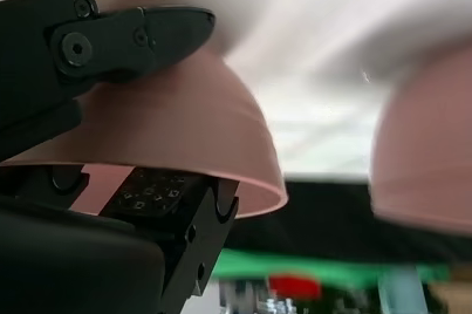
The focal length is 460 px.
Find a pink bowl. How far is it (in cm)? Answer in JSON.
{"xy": [455, 166], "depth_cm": 18.8}
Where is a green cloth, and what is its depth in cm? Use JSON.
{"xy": [237, 264], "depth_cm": 88.0}
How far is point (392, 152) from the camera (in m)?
0.216
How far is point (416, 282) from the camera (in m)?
0.886
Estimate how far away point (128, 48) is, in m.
0.108
